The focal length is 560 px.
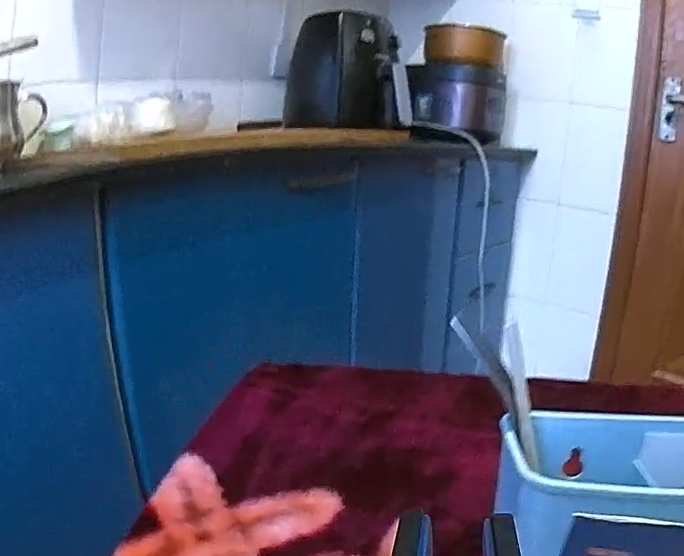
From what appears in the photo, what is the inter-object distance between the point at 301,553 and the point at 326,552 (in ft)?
0.047

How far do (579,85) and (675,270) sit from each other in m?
0.579

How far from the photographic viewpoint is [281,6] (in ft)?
4.389

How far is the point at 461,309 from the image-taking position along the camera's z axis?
1.371 meters

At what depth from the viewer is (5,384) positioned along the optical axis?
49.7cm

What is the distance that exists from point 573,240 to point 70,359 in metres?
1.333

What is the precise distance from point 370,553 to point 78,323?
434 mm

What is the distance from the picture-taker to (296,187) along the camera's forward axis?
0.813 metres

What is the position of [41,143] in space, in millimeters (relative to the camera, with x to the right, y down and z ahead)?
(-555, -263, 893)

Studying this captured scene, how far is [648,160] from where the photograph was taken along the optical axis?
130.0 centimetres

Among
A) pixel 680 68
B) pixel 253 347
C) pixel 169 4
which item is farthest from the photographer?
pixel 680 68

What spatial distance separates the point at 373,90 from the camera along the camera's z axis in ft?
3.866

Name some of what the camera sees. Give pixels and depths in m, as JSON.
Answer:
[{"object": "blanket", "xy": [331, 434], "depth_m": 0.398}, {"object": "utensil box", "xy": [673, 515], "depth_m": 0.151}]

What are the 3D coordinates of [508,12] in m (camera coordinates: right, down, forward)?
(0.438, -0.802, 1.458)

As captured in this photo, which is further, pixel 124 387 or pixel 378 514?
pixel 124 387

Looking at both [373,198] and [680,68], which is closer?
[373,198]

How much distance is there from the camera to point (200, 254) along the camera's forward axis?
694mm

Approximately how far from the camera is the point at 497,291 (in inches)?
61.09
